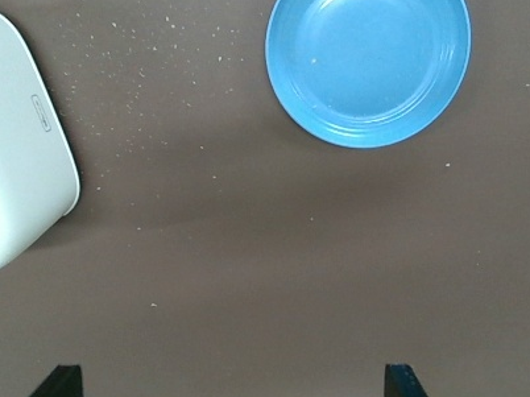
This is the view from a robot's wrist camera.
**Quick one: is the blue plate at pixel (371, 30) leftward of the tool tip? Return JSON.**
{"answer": false}

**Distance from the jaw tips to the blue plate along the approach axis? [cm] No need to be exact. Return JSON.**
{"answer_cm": 36}

